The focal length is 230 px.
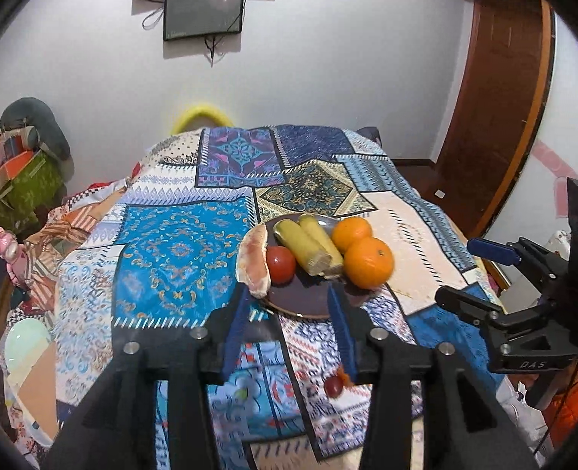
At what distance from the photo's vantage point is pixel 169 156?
18.18 inches

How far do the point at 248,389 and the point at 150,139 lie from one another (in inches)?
53.39

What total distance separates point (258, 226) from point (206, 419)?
27.1 centimetres

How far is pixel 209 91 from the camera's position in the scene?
1.040m

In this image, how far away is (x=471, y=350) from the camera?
0.240 m

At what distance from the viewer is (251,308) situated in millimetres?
273

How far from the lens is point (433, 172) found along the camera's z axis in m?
1.937

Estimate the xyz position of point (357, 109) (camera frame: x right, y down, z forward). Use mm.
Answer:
(467, -859, 1393)

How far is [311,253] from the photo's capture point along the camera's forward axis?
0.283 m

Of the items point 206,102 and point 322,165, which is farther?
point 206,102

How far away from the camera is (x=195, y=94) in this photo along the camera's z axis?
1.022 meters

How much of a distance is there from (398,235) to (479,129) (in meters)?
1.862

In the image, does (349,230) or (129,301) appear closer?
(129,301)

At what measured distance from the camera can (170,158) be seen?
1.509ft

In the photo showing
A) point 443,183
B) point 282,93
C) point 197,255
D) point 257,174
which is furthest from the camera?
point 443,183

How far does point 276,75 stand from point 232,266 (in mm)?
1214

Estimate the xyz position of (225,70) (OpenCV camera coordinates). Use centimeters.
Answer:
(-34.0, -86.8, 98.5)

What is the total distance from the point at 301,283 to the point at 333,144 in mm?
435

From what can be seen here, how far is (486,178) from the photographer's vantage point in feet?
4.432

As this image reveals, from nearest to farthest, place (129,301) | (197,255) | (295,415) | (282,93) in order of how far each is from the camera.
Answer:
(295,415) → (129,301) → (197,255) → (282,93)

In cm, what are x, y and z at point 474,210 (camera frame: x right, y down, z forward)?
(155.9, -19.4, 150.4)

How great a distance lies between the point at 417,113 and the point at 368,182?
1595mm

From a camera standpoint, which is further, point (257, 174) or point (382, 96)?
point (382, 96)
